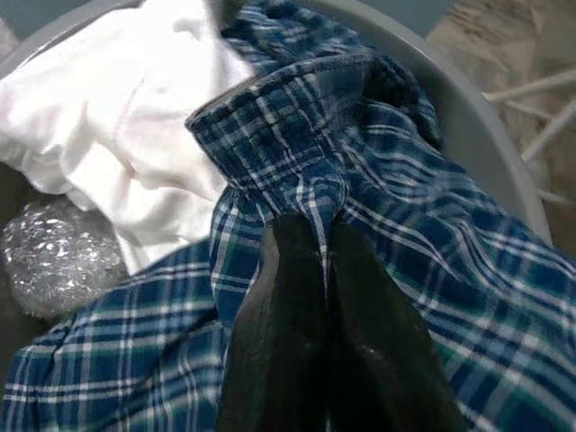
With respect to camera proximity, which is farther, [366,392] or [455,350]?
[455,350]

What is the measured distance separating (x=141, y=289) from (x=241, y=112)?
0.283 feet

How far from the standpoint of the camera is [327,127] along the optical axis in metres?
0.116

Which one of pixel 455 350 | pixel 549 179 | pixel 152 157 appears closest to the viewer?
pixel 455 350

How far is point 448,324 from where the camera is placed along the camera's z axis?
0.105 metres

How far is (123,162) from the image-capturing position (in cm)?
19.2

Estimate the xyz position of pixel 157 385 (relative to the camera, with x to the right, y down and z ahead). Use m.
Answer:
(-0.046, 0.060, 0.128)

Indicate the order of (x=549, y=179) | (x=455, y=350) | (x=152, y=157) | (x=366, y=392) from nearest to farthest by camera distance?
(x=366, y=392), (x=455, y=350), (x=152, y=157), (x=549, y=179)

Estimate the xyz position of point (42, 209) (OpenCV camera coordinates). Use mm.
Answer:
(-151, -3, 223)

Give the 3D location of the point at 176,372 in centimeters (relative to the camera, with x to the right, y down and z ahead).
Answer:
(-3.9, 5.5, 12.7)

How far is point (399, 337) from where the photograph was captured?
59 mm

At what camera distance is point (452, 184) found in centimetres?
16.7

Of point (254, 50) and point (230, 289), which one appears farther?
point (254, 50)

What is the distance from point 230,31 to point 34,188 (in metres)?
0.154

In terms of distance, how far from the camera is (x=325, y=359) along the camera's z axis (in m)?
0.060

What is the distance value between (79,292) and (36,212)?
0.057m

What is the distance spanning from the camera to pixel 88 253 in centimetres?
21.9

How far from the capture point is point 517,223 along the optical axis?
14.0 centimetres

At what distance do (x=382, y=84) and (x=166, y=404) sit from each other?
193 millimetres

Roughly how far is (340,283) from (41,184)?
0.214 m

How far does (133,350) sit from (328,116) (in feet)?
0.344

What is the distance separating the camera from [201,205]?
0.183 m

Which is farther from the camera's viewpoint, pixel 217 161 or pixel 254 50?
pixel 254 50
